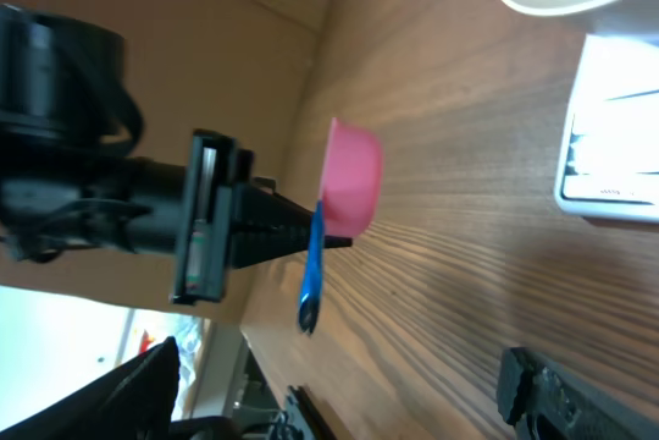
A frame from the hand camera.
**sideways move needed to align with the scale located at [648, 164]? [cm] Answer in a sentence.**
To be in line with the scale located at [648, 164], the fingertips should slide 14.5 cm to the right.

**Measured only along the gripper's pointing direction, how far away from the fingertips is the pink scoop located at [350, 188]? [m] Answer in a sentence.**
Counting only the direction the gripper points, the pink scoop located at [350, 188] is ahead of the jaw tips by 0.142 m.

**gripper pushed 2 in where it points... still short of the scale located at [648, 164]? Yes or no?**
Yes.

